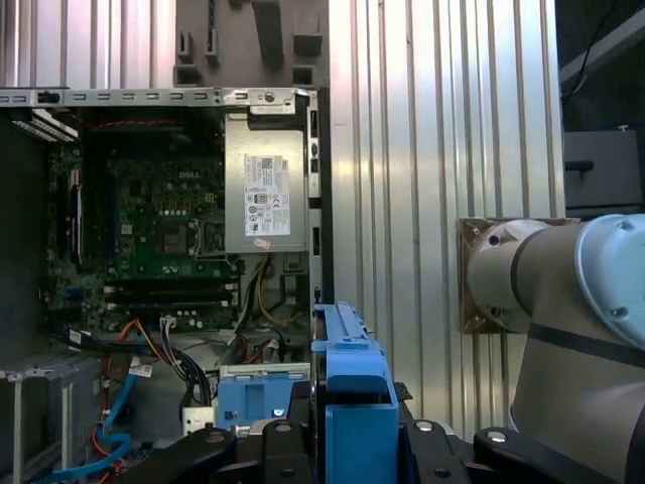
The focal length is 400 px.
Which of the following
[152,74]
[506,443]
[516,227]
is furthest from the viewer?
[152,74]

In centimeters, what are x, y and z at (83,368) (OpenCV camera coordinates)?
(-24.9, 12.6, 41.4)

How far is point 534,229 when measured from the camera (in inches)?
18.82

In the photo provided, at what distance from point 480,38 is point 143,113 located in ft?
1.559

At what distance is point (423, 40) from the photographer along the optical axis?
56.6 cm

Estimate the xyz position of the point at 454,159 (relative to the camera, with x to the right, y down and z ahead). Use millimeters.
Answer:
(187, -124, 561)

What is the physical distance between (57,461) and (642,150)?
1400 mm

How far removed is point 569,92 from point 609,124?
0.218m

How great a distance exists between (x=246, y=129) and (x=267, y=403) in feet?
0.850

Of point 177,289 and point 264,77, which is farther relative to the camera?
point 264,77

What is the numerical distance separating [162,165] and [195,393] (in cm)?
28.9

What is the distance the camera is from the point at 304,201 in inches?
15.19

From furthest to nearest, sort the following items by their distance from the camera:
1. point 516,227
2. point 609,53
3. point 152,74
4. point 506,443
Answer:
point 609,53
point 152,74
point 516,227
point 506,443

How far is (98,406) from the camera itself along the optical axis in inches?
17.24

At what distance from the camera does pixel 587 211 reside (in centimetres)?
103.9

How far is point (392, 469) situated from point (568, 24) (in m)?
1.876

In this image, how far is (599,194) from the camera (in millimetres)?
1036

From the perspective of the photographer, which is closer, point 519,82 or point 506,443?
point 506,443

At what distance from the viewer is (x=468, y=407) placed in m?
0.546

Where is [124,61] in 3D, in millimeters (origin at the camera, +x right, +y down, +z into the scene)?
(-270, -257, 544)

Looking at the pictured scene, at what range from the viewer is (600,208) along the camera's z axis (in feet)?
3.411

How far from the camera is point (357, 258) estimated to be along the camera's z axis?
0.549 m

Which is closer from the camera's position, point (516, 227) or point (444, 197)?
point (516, 227)
